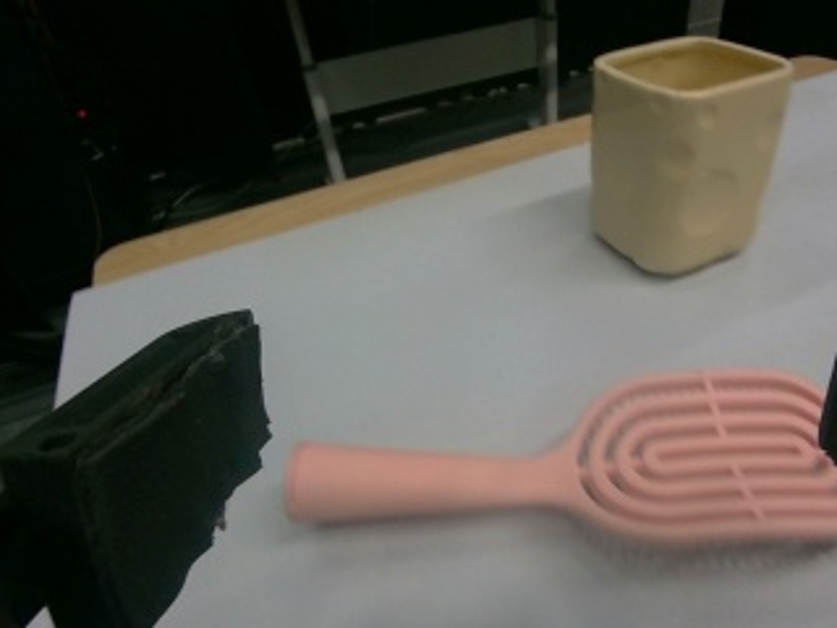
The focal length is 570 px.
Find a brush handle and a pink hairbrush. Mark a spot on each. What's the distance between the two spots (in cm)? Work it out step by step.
Brush handle: at (349, 482), depth ≈ 21.1 cm
Pink hairbrush: at (691, 464), depth ≈ 20.3 cm
Difference in the image plane ≈ 12.5 cm
Depth difference = 21.1 - 20.3 = 0.8 cm
Distance = sqrt(difference in the image plane^2 + depth difference^2) = sqrt(12.5^2 + 0.8^2) = 12.5 cm
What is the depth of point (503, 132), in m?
2.042
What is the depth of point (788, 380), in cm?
22.7
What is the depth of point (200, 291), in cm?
36.8
